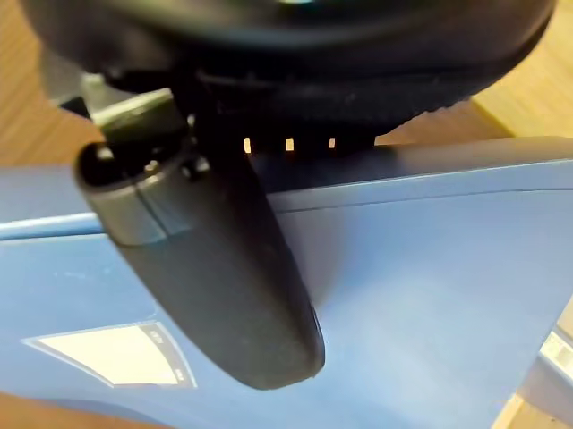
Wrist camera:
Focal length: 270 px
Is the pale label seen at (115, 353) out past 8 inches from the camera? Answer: no
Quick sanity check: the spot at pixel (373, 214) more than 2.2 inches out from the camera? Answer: yes
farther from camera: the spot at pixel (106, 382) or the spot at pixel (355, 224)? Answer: spot at pixel (106, 382)
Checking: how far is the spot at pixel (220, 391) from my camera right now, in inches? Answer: 5.5
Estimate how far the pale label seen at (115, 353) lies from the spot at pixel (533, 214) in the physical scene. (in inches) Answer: 7.0
